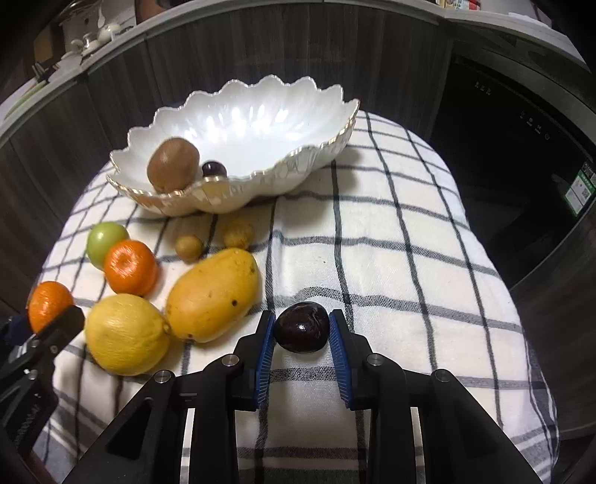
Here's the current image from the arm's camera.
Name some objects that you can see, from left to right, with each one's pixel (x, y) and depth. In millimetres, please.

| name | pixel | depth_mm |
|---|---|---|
| small yellow fruit | [126, 335] | 96 |
| brown kiwi | [174, 165] | 188 |
| small yellow fruit | [189, 248] | 168 |
| small yellow fruit | [208, 299] | 124 |
| dark purple grape | [211, 168] | 202 |
| small yellow fruit | [238, 233] | 170 |
| white scalloped bowl | [269, 134] | 286 |
| dark purple grape | [303, 327] | 108 |
| checkered tablecloth | [380, 234] | 189 |

